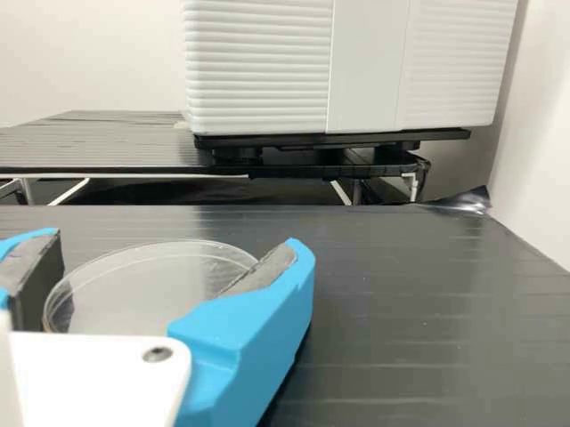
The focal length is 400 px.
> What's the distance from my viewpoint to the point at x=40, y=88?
Its depth is about 100.3cm.
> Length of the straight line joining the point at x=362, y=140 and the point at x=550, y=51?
Approximately 16.7cm.
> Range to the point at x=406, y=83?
Estimated at 35.8cm.
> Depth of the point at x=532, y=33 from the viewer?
It's about 34.1cm away.
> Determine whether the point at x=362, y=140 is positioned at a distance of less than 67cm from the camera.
yes
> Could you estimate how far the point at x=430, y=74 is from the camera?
Estimated at 35.7cm.
